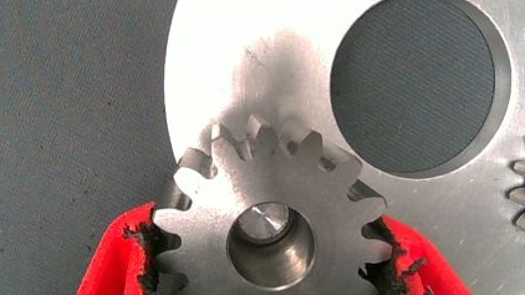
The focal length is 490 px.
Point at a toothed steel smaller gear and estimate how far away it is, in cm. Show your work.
Position in the image: (263, 201)
Opposite edges: (155, 211), (361, 267)
Apparent size = sqrt((361 - 155)**2 + (267 - 211)**2) = 213 px
Physical size ~ 3.7 cm
Depth = focal length * physical size / apparent size = 490 * 3.7 / 213 = 8.5 cm
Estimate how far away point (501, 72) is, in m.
0.14
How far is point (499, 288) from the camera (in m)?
0.14
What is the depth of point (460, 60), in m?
0.14
